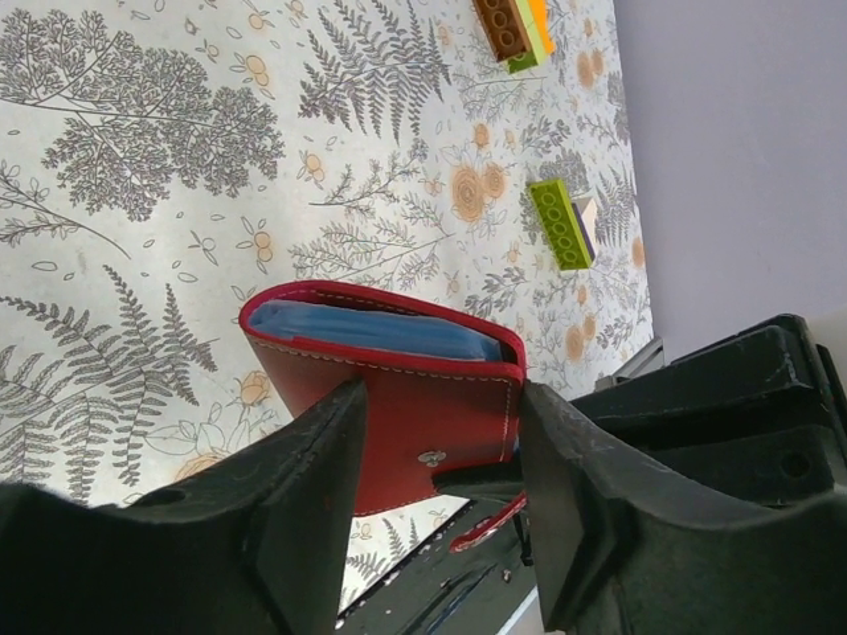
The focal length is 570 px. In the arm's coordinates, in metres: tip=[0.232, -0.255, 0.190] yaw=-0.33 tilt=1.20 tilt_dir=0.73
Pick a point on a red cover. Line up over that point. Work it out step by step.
Red cover: pixel (444, 402)
Spot straight below the gripper: (444, 395)
Offset right in the picture ≈ 0.003 m
Offset up in the picture ≈ -0.002 m
Picture right, in the arm's axes = (cos(yaw), sin(yaw)) = (cos(-0.33), sin(-0.33)) = (0.946, -0.324)
Picture up, in the arm's axes = (-sin(yaw), cos(yaw)) = (0.324, 0.946)
Move = offset right × picture right + offset up × picture up = 0.003 × (0.946, -0.324) + (-0.002) × (0.324, 0.946) = (0.002, -0.003) m
Target = tip + move = (0.232, -0.255) + (0.002, -0.003) = (0.234, -0.258) m
Length of the move = √(0.002² + (-0.003)²) = 0.004 m
Lined up before moving (within 0.02 m)? 0.004 < 0.02, so yes
